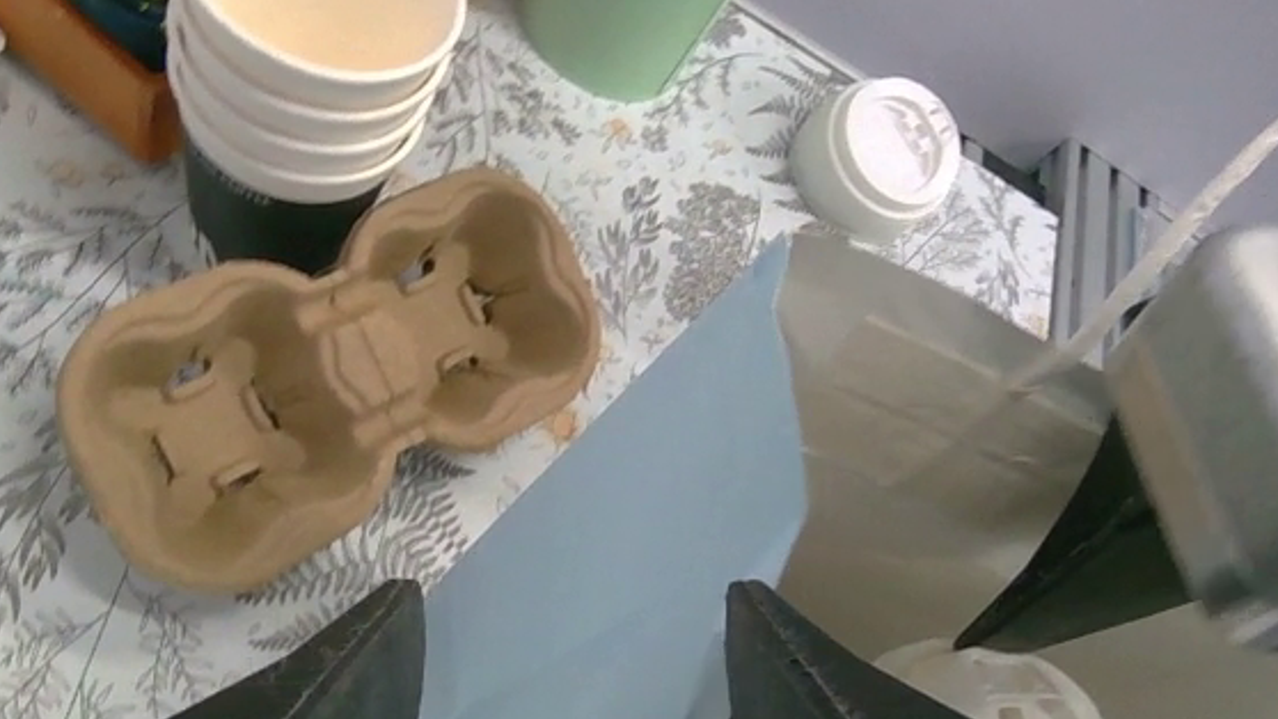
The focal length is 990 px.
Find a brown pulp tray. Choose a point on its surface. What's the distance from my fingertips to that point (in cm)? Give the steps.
Where the fingertips would meet: pixel (579, 588), depth ≈ 14.9 cm
Brown pulp tray: pixel (255, 383), depth ≈ 38.7 cm
Forward = object depth - fingertip depth = 38.7 - 14.9 = 23.8 cm
Right of the fingertips ≈ -13.1 cm
Down from the fingertips ≈ -5.0 cm
Total distance = √(forward² + right² + down²) = √(23.8² + (-13.1)² + (-5.0)²) = 27.6 cm
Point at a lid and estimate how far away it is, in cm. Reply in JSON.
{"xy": [894, 143], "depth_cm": 57.1}
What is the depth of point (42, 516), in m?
0.363
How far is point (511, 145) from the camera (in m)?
0.517
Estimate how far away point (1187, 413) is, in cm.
10.7
